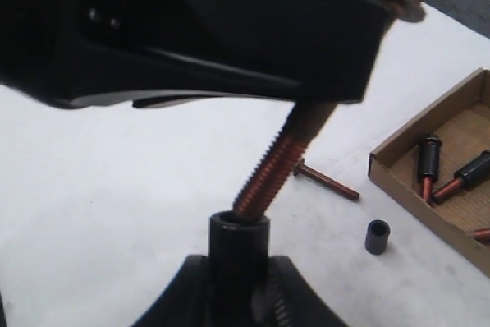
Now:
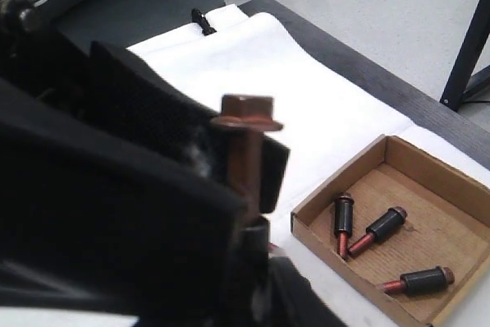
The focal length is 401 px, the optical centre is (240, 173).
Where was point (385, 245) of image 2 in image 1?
[475, 191]
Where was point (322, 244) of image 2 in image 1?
[405, 187]
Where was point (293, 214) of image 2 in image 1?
[372, 155]
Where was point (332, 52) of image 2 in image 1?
out of view
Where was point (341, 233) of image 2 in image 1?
[426, 178]
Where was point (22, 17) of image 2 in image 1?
moved
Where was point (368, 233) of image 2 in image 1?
[456, 178]
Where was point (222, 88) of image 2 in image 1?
hidden
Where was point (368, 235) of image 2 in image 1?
[456, 180]
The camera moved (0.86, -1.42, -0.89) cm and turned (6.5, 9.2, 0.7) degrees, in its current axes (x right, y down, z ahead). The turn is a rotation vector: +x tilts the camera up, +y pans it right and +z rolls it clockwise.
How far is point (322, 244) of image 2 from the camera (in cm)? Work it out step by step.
Same point in image 1: (405, 187)
Lens distortion: small
Corrected for the turn = (405, 187) rotated by (-6.5, -9.2, -0.7) degrees = (335, 230)
Parallax in y = 230 - 244 = -14 px
Pixels from centre = 230 - 173 = 57 px
Depth = (focal length * move down - pixels from centre * move ahead) / parallax = (401 * (-1.42) - 57 * (-0.89)) / (-14) = (-569.42 - (-50.73)) / (-14) = -518.69 / (-14) = 37.0 cm
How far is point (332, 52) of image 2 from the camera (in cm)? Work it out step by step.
Same point in image 1: out of view, so can't triangulate
Depth: about 62.0 cm
